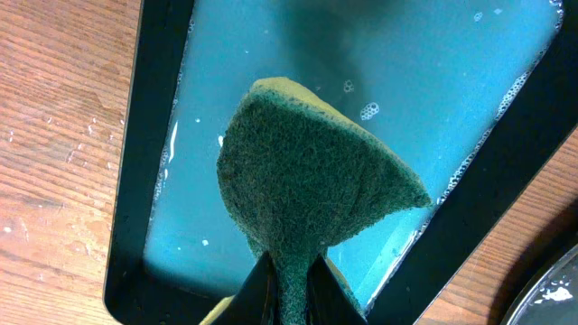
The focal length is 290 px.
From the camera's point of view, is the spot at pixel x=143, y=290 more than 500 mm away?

no

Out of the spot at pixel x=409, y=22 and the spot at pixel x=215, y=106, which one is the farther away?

the spot at pixel x=215, y=106

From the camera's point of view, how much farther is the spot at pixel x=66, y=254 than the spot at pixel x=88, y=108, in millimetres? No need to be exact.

50 mm

